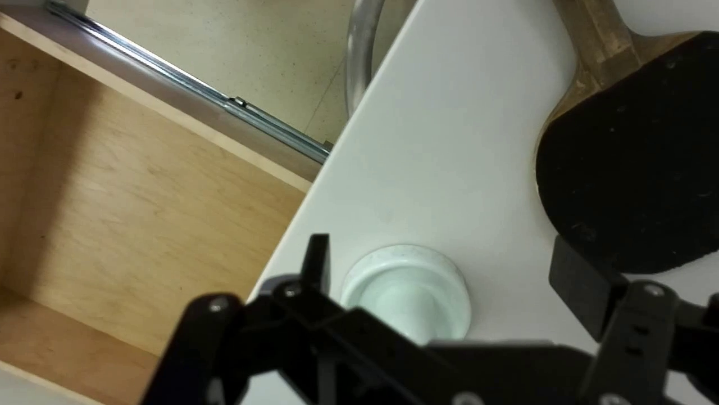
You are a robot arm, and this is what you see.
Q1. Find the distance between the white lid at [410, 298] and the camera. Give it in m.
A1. 0.298m.

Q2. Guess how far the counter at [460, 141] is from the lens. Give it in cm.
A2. 27.5cm.

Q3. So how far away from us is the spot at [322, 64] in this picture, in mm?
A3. 1108mm.

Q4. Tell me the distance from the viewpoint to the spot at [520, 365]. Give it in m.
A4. 0.089m.

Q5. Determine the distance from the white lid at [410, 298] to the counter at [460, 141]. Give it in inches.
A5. 4.6in.

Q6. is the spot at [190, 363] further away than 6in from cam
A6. No.

